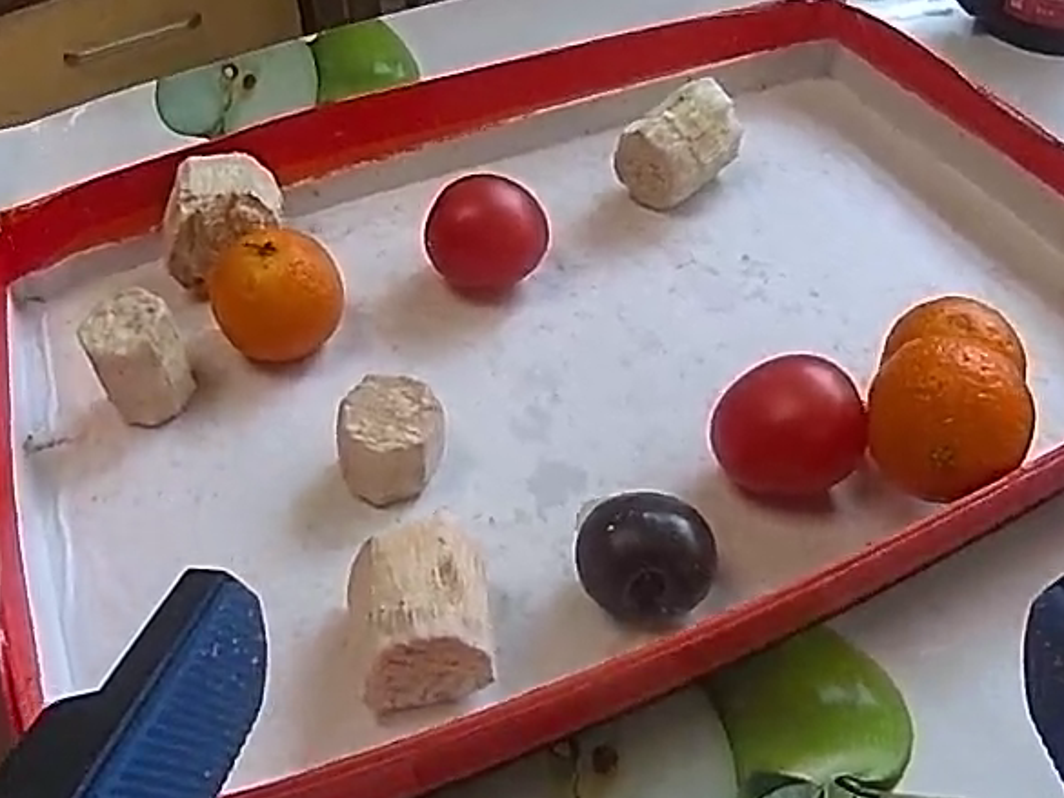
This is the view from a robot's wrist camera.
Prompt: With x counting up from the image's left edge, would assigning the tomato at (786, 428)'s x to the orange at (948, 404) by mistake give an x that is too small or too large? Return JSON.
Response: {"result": "too small"}

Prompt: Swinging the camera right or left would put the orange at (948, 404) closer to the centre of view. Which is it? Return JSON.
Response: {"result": "right"}

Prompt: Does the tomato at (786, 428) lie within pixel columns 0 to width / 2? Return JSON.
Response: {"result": "no"}

